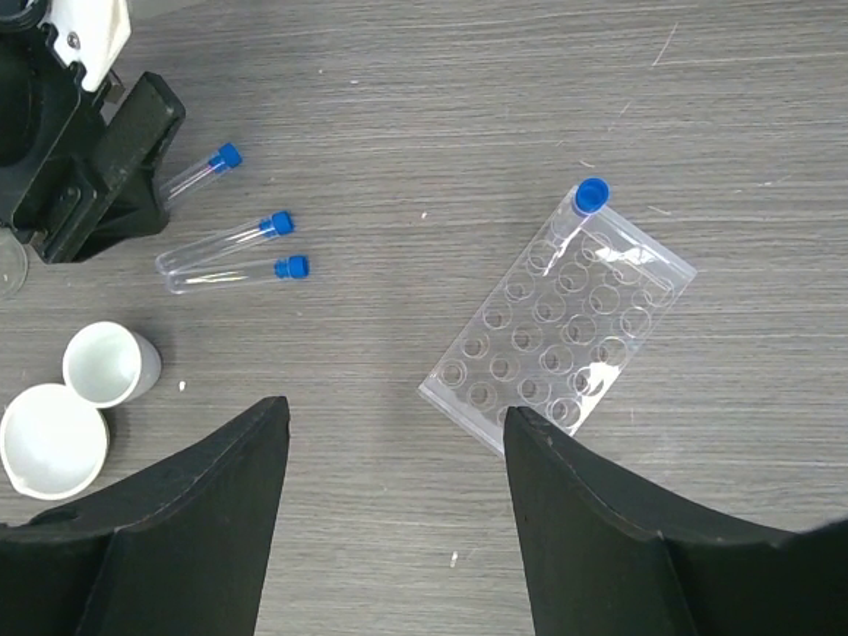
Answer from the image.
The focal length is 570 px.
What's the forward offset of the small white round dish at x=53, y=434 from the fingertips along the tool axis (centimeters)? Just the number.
9.1
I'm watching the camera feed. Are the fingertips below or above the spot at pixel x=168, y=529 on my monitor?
above
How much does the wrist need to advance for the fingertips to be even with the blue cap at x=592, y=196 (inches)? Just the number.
4.6
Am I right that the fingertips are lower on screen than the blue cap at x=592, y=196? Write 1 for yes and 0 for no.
1
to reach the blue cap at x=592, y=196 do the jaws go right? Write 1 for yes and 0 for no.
1
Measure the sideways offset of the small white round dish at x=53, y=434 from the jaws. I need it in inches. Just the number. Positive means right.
-7.9
